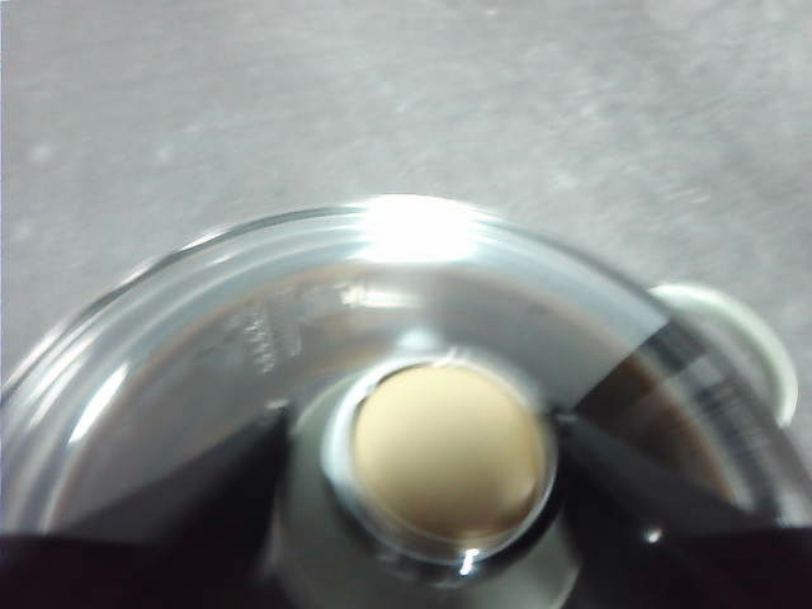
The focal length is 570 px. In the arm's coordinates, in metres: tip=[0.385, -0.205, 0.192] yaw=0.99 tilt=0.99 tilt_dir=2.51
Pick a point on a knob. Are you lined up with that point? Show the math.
Knob: pixel (443, 449)
Where the gripper would land if it went straight down: (415, 421)
Offset right in the image ≈ 0.004 m
Offset up in the image ≈ -0.013 m
Image right, in the arm's axes = (cos(yaw), sin(yaw)) = (cos(0.99), sin(0.99)) = (0.549, 0.836)
Image up, in the arm's axes = (-sin(yaw), cos(yaw)) = (-0.836, 0.549)
Move = offset right · image right + offset up · image up = 0.004 · (0.549, 0.836) + (-0.013) · (-0.836, 0.549) = (0.013, -0.004) m
Goal = tip + move = (0.385, -0.205) + (0.013, -0.004) = (0.398, -0.209) m
Length of the move = √(0.013² + (-0.004)²) = 0.014 m
Lined up (within 0.02 m)? 0.014 < 0.02, so yes
